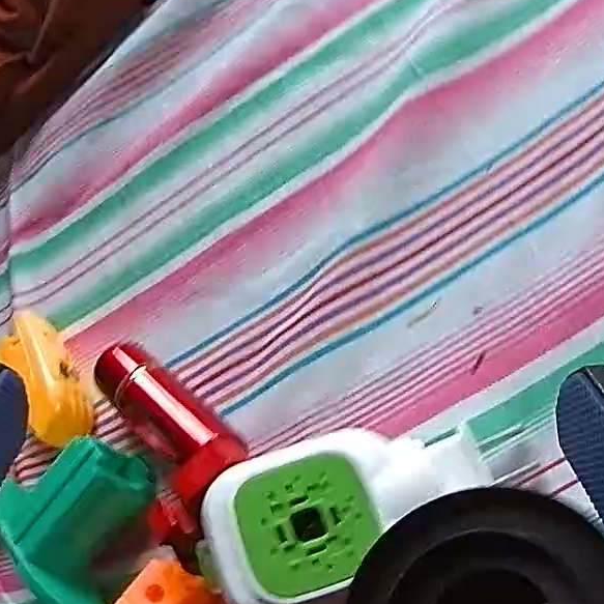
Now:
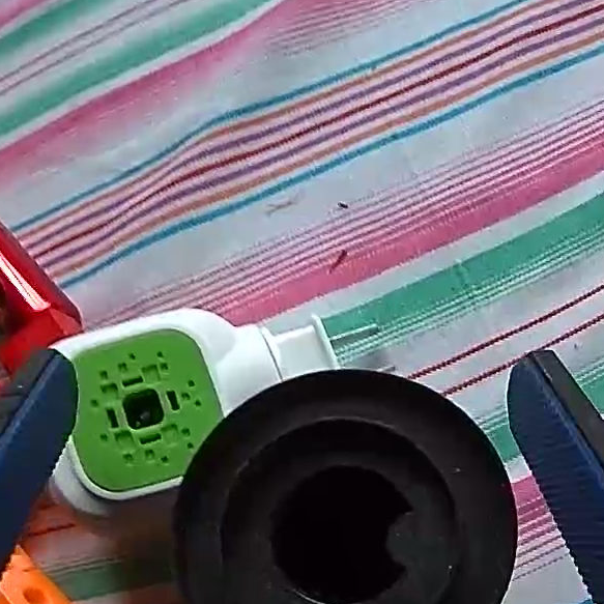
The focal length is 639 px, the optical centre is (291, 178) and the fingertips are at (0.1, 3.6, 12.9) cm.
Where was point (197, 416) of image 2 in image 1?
[358, 528]
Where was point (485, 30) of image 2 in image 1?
[589, 110]
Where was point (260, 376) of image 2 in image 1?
[414, 490]
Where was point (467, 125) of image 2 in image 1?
[585, 211]
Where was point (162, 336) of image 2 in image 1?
[322, 459]
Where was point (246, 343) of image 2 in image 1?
[399, 458]
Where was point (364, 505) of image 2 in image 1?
[508, 602]
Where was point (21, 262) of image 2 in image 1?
[184, 398]
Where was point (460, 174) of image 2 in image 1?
[584, 262]
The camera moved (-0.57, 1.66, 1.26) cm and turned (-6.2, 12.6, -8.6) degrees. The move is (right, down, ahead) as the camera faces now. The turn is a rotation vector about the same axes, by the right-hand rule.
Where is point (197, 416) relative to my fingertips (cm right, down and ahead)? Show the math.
Same point in image 1: (358, 528)
Lens distortion: too large to triangulate
Depth ~ 13.5 cm
Right of the camera ~ -2.1 cm
Down from the camera ~ 5.3 cm
From the fingertips = (right, down, depth) - fingertips = (-2.1, 5.3, 13.5) - (0.1, 3.6, 12.9) = (-2.2, 1.7, 0.6) cm
Would closing now pinch that exact spot? maybe
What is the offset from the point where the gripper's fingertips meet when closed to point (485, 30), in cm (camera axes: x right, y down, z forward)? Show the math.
Same point in image 1: (589, 110)
Lens distortion: too large to triangulate
Depth ~ 21.1 cm
Right of the camera ~ 6.7 cm
Down from the camera ~ -5.1 cm
From the fingertips = (right, down, depth) - fingertips = (6.7, -5.1, 21.1) - (0.1, 3.6, 12.9) = (6.6, -8.7, 8.2) cm
Would closing now pinch that exact spot? no
